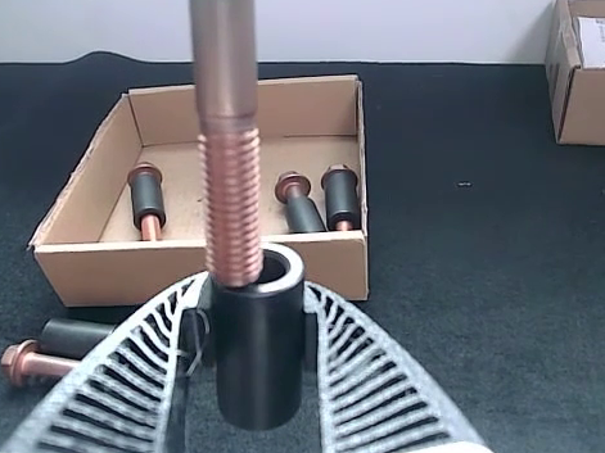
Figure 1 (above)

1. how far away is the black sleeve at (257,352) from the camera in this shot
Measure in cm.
11.6 centimeters
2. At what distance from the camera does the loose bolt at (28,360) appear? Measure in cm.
26.1 centimeters
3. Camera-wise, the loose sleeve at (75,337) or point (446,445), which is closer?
point (446,445)
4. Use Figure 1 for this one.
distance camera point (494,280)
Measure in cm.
29.0 centimeters
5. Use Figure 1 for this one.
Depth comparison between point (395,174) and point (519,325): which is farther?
point (395,174)
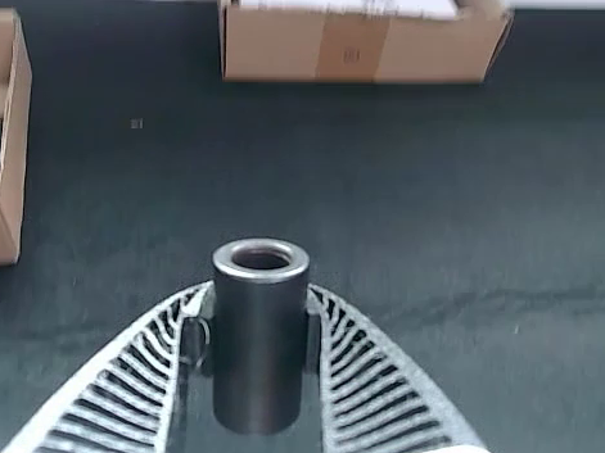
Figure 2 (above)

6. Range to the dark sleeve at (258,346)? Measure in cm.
12.1 centimeters
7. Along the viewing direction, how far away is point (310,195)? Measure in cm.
32.2 centimeters
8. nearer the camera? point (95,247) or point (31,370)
point (31,370)
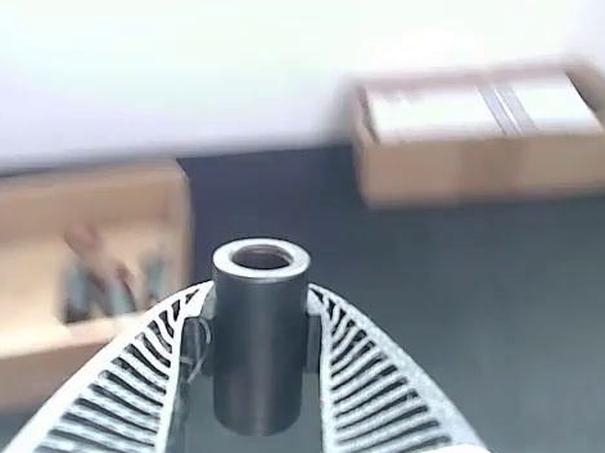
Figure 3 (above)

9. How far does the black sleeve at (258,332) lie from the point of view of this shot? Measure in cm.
11.9 centimeters
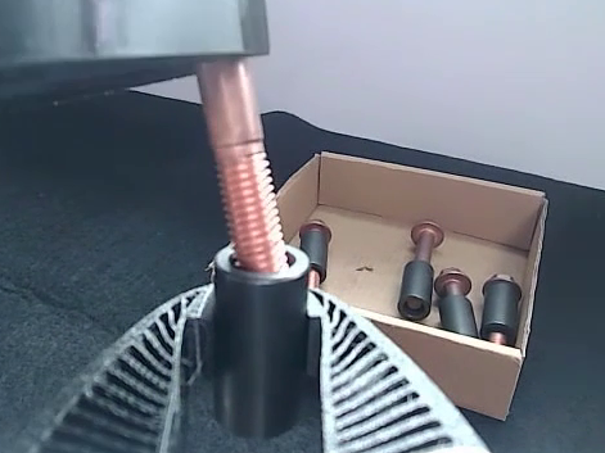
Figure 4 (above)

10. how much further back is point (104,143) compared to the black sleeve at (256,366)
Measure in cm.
41.4 centimeters
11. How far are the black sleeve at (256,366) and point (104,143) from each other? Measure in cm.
46.3 centimeters
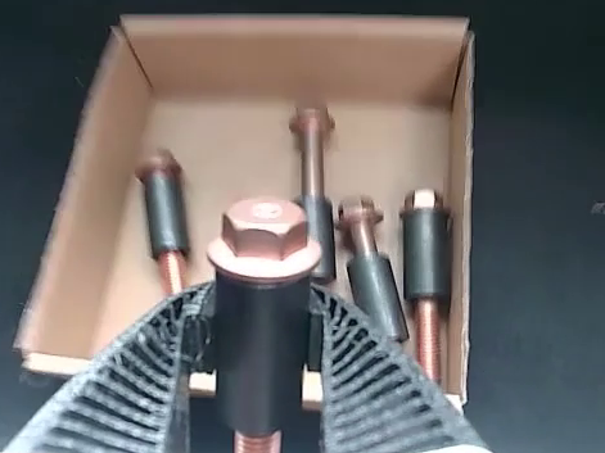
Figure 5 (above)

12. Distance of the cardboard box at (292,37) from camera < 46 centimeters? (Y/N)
Y
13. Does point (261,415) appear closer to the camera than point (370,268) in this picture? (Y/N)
Y
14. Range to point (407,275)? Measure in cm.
23.7 centimeters
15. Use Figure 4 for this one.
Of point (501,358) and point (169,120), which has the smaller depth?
point (501,358)
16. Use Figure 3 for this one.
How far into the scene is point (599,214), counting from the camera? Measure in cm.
35.8 centimeters
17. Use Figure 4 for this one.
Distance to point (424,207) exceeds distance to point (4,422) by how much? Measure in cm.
11.2 centimeters
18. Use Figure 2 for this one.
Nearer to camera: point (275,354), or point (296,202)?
point (275,354)
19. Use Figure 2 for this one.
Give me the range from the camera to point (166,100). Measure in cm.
36.5 centimeters
